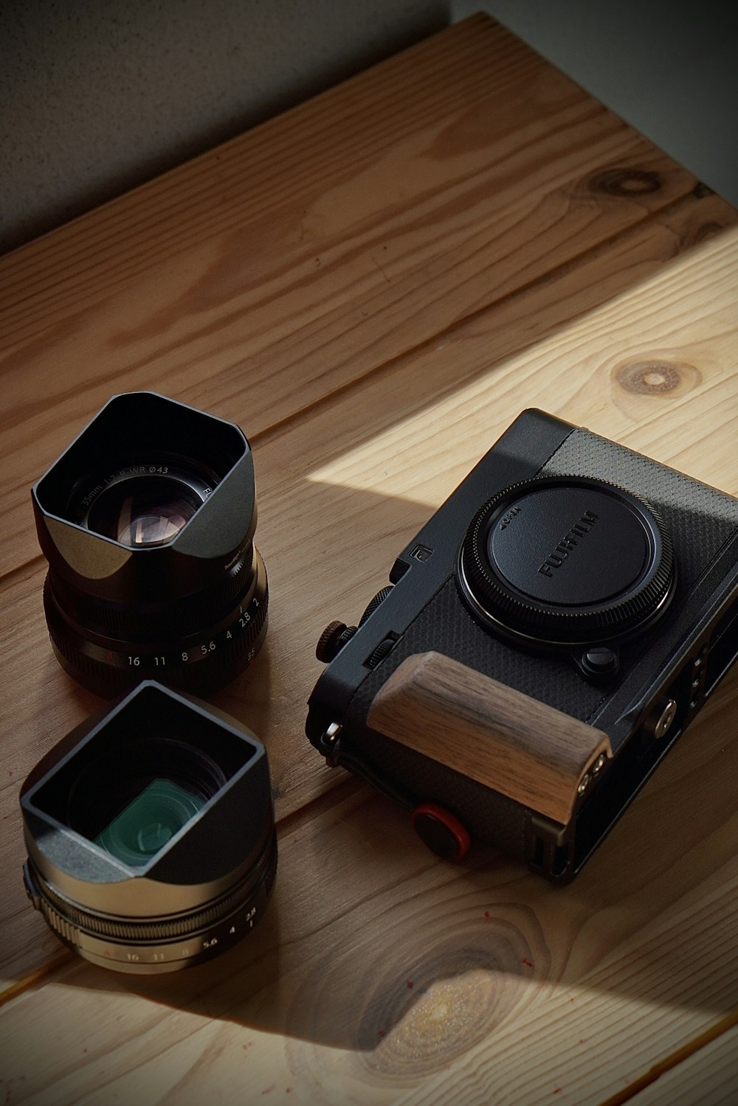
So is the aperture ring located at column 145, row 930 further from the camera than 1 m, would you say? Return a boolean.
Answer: False
